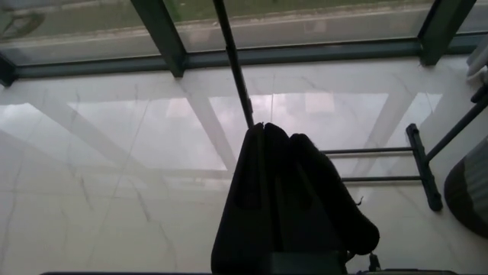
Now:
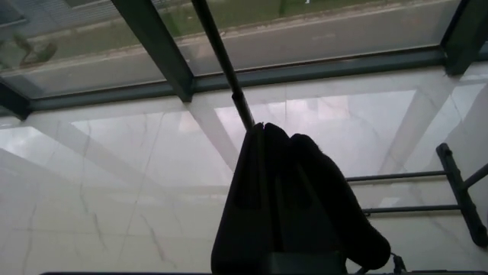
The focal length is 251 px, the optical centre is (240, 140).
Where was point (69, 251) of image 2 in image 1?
[54, 212]
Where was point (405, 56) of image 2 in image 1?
[385, 45]
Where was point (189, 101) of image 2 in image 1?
[181, 76]
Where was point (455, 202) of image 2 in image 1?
[417, 174]
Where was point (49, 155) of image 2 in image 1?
[36, 122]
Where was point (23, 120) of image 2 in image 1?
[7, 86]
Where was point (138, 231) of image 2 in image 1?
[125, 194]
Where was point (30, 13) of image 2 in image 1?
out of view
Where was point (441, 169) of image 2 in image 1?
[409, 145]
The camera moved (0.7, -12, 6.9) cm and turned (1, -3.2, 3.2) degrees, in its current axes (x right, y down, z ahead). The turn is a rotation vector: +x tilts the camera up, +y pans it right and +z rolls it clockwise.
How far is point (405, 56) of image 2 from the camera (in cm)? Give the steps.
In image 1: (385, 45)
Lens distortion: small
Without the rotation = (385, 45) rotated by (-1, 3.2, -3.2) degrees = (398, 38)
Disparity in y = 38 − 56 = -18 px
Pixels from centre = 38 − 140 = -102 px
Depth = (focal length × move down − pixels from centre × move ahead) ÷ disparity = (251 × (-12) − (-102) × 6.9) ÷ (-18) = (-3012 − (-703.8)) ÷ (-18) = -2308.2 ÷ (-18) = 128.2 cm
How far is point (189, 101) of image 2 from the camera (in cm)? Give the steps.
In image 1: (181, 76)
Lens distortion: small
Without the rotation = (181, 76) rotated by (-1, 3.2, -3.2) degrees = (193, 84)
Disparity in y = 84 − 101 = -17 px
Pixels from centre = 84 − 140 = -56 px
Depth = (focal length × move down − pixels from centre × move ahead) ÷ disparity = (251 × (-12) − (-56) × 6.9) ÷ (-17) = (-3012 − (-386.4)) ÷ (-17) = -2625.6 ÷ (-17) = 154.4 cm
